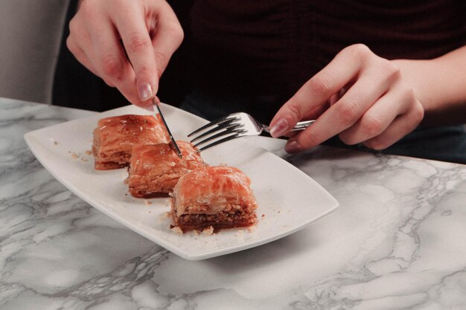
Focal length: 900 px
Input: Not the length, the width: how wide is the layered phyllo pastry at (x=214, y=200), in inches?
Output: It measures about 2.0 in.
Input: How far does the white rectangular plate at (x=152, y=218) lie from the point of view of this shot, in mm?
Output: I'd say 580 mm.
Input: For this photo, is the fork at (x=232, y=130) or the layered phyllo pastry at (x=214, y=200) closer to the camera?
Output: The layered phyllo pastry is nearer.
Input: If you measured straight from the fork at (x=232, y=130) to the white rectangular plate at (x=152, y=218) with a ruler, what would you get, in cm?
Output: Somewhere around 10.8 cm.
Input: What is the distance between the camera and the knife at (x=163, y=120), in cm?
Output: I'd estimate 62.8 cm.
